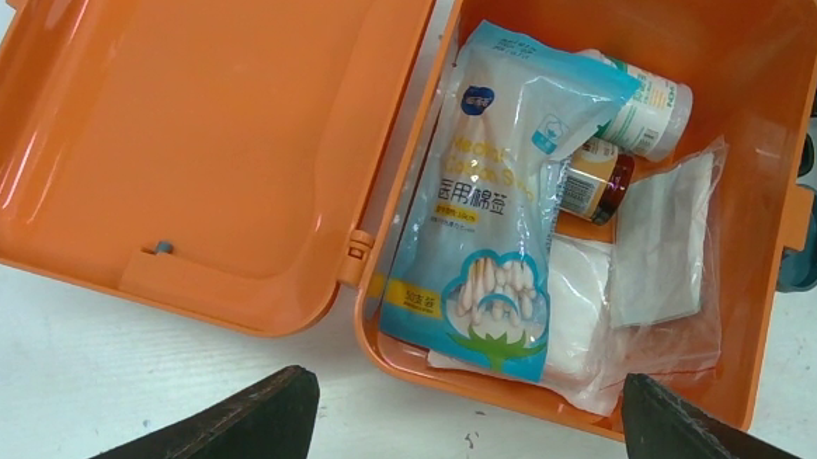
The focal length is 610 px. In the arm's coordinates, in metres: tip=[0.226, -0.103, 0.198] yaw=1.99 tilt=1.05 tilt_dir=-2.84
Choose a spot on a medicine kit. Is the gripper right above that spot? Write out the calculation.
Medicine kit: at (186, 166)
Spot straight below the gripper: (410, 395)
Gap right in the picture ≈ -0.099 m
Gap up in the picture ≈ 0.088 m
Picture right, in the arm's axes = (cos(yaw), sin(yaw)) = (cos(1.99), sin(1.99)) = (-0.407, 0.913)
Picture up, in the arm's axes = (-sin(yaw), cos(yaw)) = (-0.913, -0.407)
Move = gap right × picture right + gap up × picture up = -0.099 × (-0.407, 0.913) + 0.088 × (-0.913, -0.407) = (-0.040, -0.126) m
Goal = tip + move = (0.226, -0.103) + (-0.040, -0.126) = (0.186, -0.229) m
Length of the move = √((-0.040)² + (-0.126)²) = 0.132 m
Lined up (within 0.02 m)? 0.132 ≥ 0.02, so no
